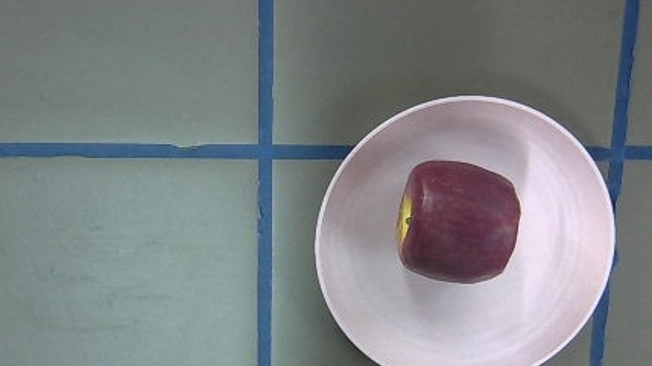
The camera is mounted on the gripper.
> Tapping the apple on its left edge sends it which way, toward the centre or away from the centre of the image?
Away from the centre
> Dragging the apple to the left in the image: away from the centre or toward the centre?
Toward the centre
